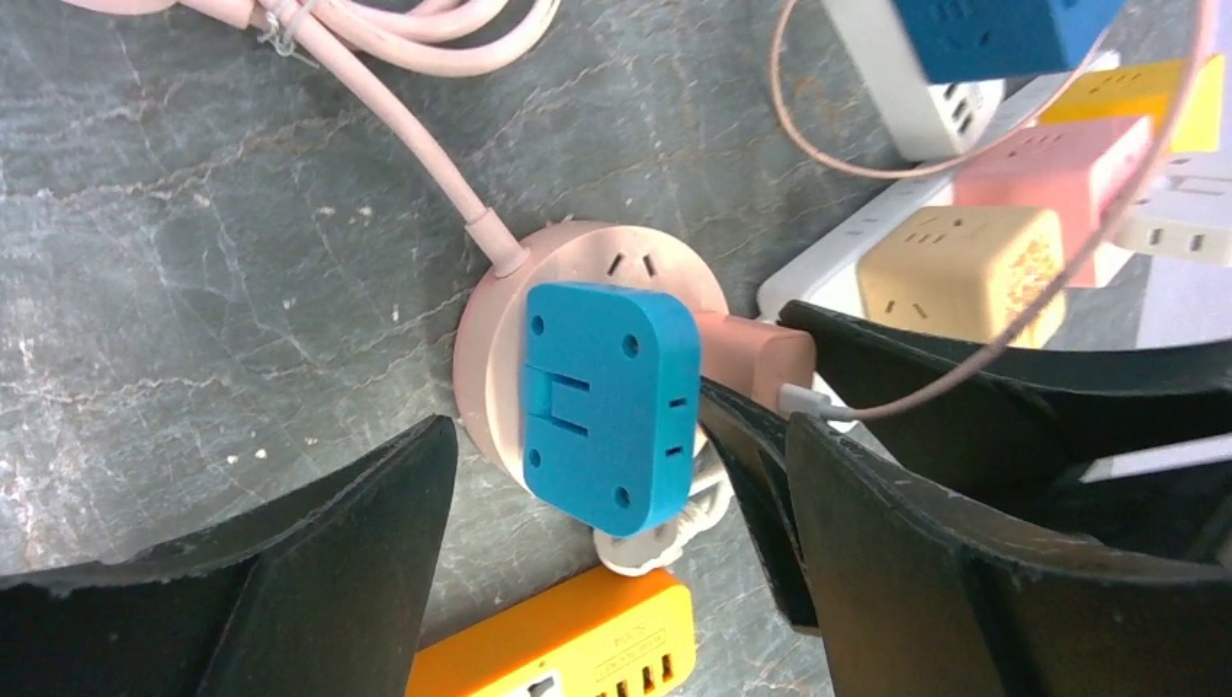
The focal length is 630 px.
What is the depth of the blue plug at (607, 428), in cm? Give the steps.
Actual size ≈ 6.5 cm
Opposite edges: (601, 531), (617, 286)
Size in the image = √((617 - 601)² + (531 - 286)²) = 246 px
Depth = focal length × actual size / size in the image = 630 × 6.5 / 246 = 16.6 cm
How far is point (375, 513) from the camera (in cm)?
10.0
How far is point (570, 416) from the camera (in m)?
0.173
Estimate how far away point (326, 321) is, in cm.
18.6
